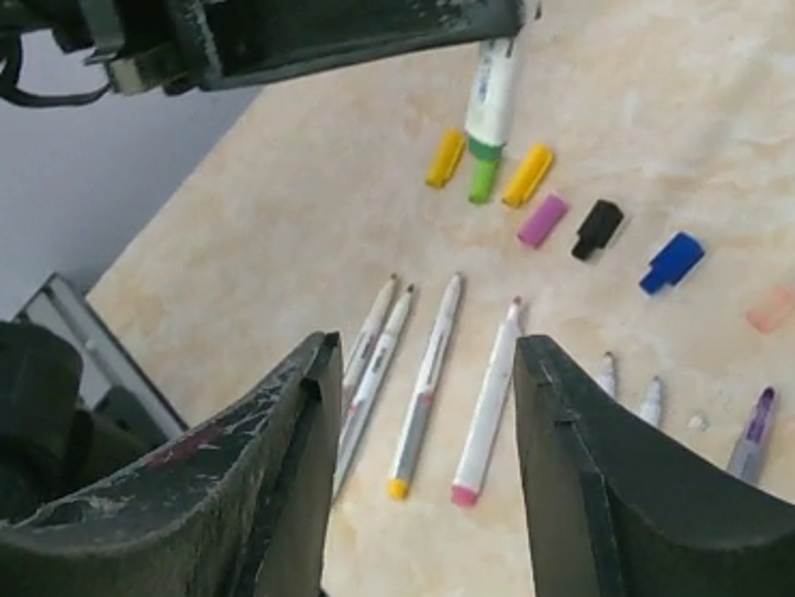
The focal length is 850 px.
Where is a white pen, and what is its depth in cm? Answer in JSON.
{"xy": [486, 417], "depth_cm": 40.7}
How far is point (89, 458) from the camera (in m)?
0.455
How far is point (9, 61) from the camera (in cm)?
29.6
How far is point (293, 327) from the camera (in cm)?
53.6
